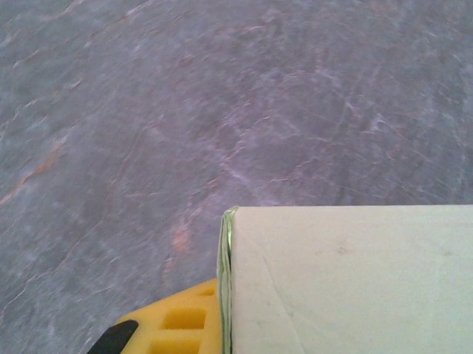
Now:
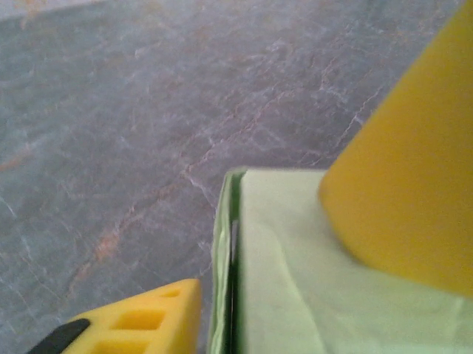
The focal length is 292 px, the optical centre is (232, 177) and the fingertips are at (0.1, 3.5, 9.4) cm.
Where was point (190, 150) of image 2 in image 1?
[222, 141]
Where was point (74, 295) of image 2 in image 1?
[169, 285]
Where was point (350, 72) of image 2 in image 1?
[338, 52]
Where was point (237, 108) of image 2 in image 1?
[251, 92]
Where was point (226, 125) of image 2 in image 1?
[247, 113]
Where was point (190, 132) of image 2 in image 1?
[216, 121]
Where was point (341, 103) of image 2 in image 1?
[335, 88]
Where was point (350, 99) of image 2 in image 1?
[341, 84]
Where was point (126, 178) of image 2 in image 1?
[174, 174]
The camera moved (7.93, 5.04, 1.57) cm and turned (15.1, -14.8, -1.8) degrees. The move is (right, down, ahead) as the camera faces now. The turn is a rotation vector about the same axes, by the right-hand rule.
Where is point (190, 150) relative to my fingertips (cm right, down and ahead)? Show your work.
Match in image 1: (222, 141)
Lens distortion: small
Without the rotation = (222, 141) rotated by (-15.1, 14.8, 1.8) degrees = (299, 220)
Parallax in x = 299 - 190 = 109 px
Pixels from centre = 299 - 232 = 67 px
Depth = (focal length * move right - pixels from centre * move ahead) / parallax = (292 * 7.93 - 67 * 1.57) / 109 = (2315.56 - 105.19) / 109 = 2210.37 / 109 = 20.3 cm
Right of the camera = (x - centre x) * depth / focal length = (190 - 232) * 20.3 / 292 = -2.9 cm
Down from the camera = (y - centre y) * depth / focal length = (150 - 177) * 20.3 / 292 = -1.9 cm
From the fingertips = (right, down, depth) - fingertips = (-2.9, -1.9, 20.3) - (0.1, 3.5, 9.4) = (-3.0, -5.4, 10.9) cm
Is that point where the fingertips would close? no
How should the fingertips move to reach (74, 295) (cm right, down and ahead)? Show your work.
Match in image 1: (169, 285)
Lens distortion: small
Without the rotation = (169, 285) rotated by (-15.1, 14.8, 1.8) degrees = (237, 379)
Parallax in x = 237 - 74 = 163 px
Pixels from centre = 237 - 232 = 5 px
Depth = (focal length * move right - pixels from centre * move ahead) / parallax = (292 * 7.93 - 5 * 1.57) / 163 = (2315.56 - 7.85) / 163 = 2307.71 / 163 = 14.2 cm
Right of the camera = (x - centre x) * depth / focal length = (74 - 232) * 14.2 / 292 = -7.7 cm
Down from the camera = (y - centre y) * depth / focal length = (295 - 177) * 14.2 / 292 = 5.7 cm
From the fingertips = (right, down, depth) - fingertips = (-7.7, 5.7, 14.2) - (0.1, 3.5, 9.4) = (-7.8, 2.2, 4.8) cm
Is that point where the fingertips would close? no
